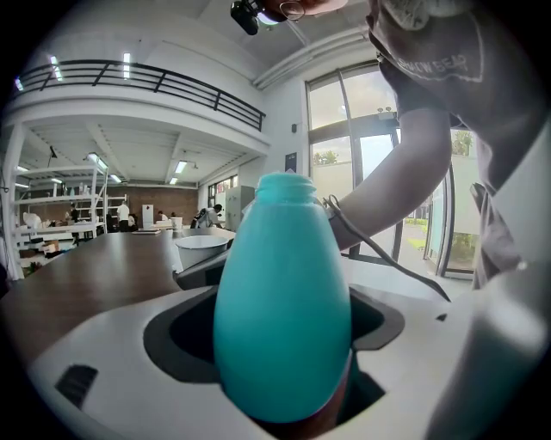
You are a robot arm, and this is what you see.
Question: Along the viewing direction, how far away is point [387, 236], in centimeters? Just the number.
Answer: 184.6

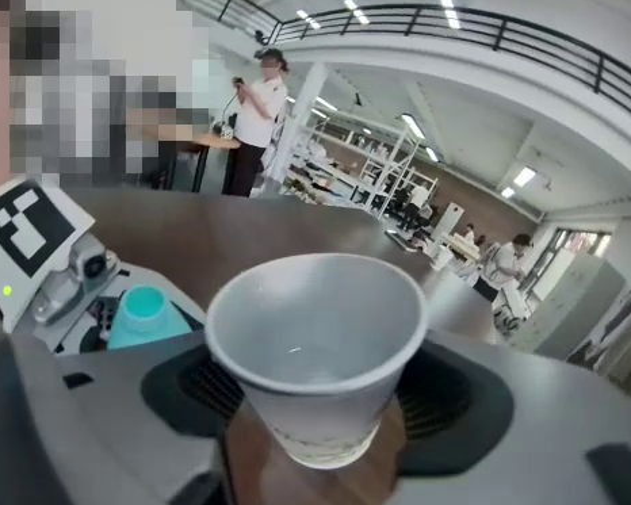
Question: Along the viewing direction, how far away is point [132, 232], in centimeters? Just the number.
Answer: 29.3

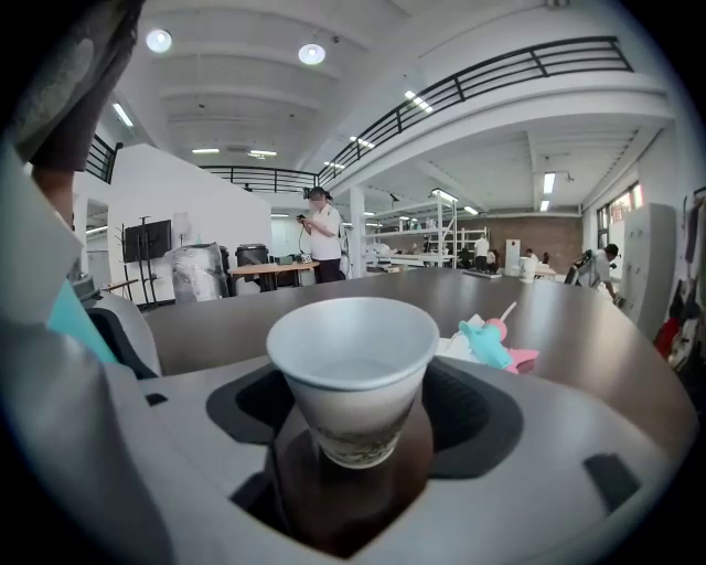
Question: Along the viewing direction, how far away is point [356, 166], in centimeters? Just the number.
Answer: 335.7

